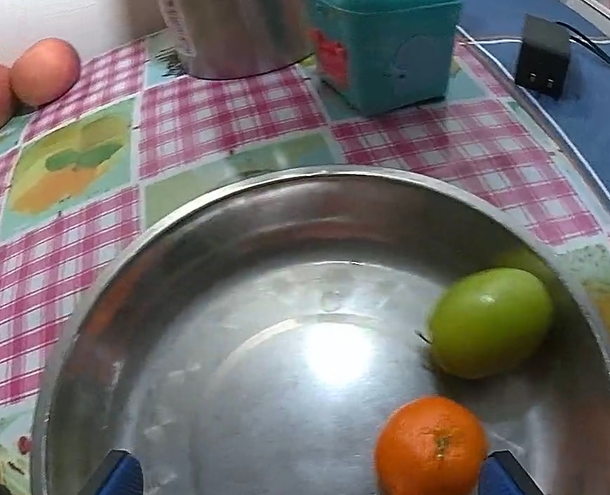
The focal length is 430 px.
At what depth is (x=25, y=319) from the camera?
214 millimetres

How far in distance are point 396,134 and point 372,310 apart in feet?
0.40

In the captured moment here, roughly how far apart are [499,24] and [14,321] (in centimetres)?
45.9

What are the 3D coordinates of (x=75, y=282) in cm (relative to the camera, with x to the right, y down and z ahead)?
(-13.2, 1.5, 22.3)

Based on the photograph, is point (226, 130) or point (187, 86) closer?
point (226, 130)

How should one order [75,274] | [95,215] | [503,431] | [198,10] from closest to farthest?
[503,431]
[75,274]
[95,215]
[198,10]

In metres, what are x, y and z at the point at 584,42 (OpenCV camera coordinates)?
(0.254, -0.208, 0.311)

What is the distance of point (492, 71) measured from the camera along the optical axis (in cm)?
29.5

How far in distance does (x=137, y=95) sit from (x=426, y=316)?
293 mm

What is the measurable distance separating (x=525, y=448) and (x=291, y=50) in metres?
0.30

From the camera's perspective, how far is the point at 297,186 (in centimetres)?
19.9

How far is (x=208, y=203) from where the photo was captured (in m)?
0.20

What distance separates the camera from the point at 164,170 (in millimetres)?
264

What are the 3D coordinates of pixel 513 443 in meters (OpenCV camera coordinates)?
(0.084, 0.074, 0.144)

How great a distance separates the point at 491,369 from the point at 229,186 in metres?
0.14

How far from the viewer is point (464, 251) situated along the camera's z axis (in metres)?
0.18

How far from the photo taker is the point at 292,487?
0.15 metres

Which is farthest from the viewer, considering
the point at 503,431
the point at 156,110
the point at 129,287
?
the point at 156,110

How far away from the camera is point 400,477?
0.403ft

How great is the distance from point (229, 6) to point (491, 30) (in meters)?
0.23

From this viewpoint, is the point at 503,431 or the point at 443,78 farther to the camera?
the point at 443,78

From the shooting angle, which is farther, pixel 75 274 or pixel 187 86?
pixel 187 86

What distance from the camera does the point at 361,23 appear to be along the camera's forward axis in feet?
0.69
